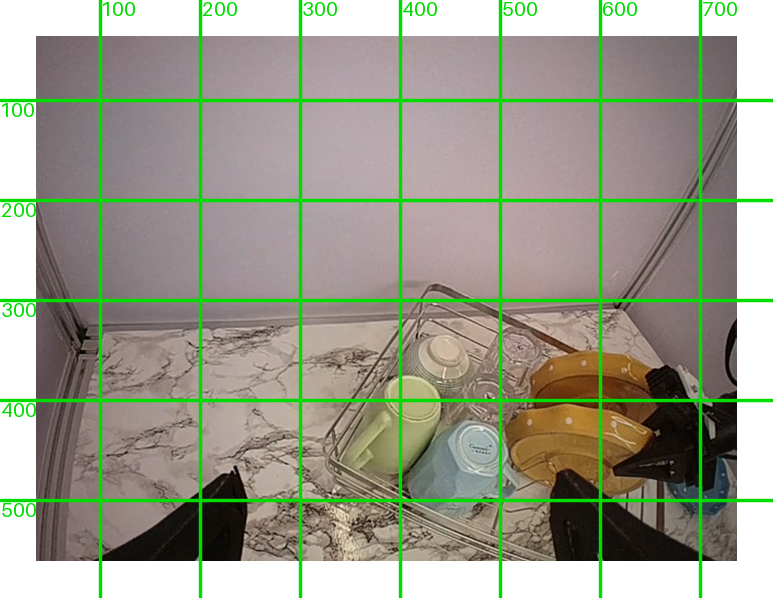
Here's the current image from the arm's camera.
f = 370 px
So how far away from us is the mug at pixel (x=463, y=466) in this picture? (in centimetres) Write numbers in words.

Thirty centimetres

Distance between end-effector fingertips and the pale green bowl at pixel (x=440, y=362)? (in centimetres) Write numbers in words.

Thirty-eight centimetres

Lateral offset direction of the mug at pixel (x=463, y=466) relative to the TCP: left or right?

Right

